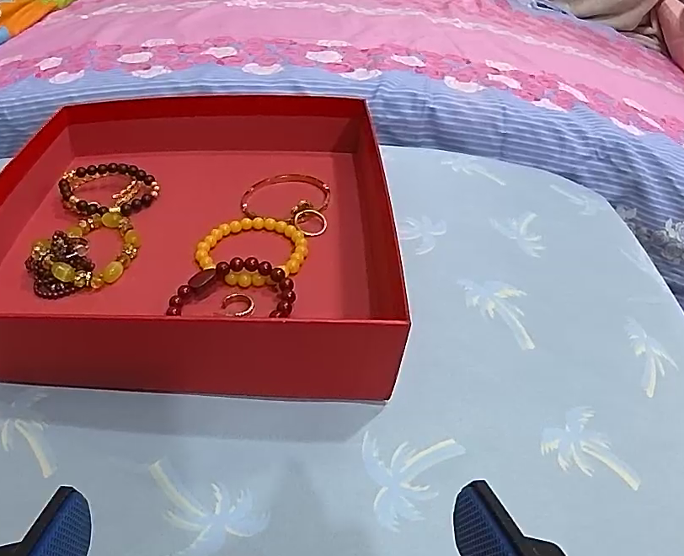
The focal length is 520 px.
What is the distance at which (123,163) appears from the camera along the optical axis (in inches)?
13.73

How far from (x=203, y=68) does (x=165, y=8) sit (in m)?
0.324

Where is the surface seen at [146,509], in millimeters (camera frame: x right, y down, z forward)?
(-76, 90, 180)

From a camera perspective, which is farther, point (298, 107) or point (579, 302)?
point (298, 107)

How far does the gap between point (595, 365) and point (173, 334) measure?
0.715 ft

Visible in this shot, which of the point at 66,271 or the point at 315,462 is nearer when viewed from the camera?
the point at 315,462

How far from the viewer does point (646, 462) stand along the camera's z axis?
0.217m

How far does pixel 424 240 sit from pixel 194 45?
1.205ft

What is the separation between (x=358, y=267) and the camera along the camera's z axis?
30.1 cm

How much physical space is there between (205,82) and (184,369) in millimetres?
315

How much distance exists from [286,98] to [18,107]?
272 mm

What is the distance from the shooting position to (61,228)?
1.035 ft

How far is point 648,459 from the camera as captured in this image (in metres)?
0.218

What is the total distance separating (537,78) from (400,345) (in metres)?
0.482

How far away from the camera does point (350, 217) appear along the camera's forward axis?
0.340 metres

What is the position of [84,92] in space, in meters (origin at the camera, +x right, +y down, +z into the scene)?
(-0.232, -0.183, 0.426)

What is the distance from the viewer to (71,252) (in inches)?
10.73

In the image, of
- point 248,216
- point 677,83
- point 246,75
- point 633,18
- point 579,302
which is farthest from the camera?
point 633,18

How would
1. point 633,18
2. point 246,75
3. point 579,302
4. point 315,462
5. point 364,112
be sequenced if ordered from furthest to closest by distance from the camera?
point 633,18 → point 246,75 → point 364,112 → point 579,302 → point 315,462

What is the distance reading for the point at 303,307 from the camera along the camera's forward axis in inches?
10.71

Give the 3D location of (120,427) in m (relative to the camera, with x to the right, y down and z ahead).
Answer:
(-0.096, 0.064, 0.207)

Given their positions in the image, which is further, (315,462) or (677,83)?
(677,83)

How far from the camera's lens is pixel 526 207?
37.7 centimetres
